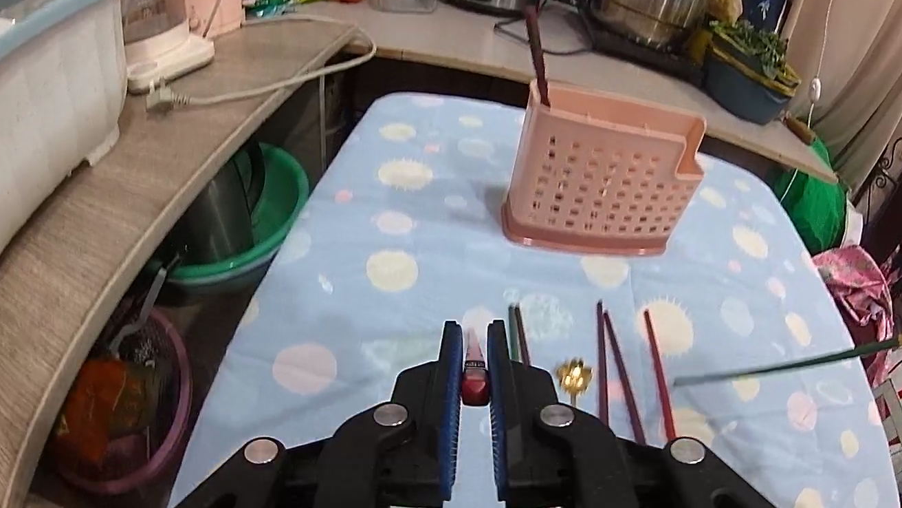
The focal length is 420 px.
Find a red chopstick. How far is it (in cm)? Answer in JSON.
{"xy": [654, 348], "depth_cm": 33.7}
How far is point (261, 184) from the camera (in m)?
0.67
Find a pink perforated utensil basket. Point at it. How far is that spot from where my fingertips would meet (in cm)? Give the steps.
Where the fingertips would meet: at (473, 332), depth ≈ 13.1 cm
Pink perforated utensil basket: at (604, 177), depth ≈ 36.0 cm
Ahead = object depth − fingertip depth = 36.0 − 13.1 = 22.9 cm
Right of the fingertips ≈ 11.5 cm
Down from the fingertips ≈ -7.4 cm
Straight-line distance = √(ahead² + right² + down²) = √(22.9² + 11.5² + (-7.4)²) = 26.7 cm
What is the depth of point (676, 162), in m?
0.35
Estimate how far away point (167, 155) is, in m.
0.32
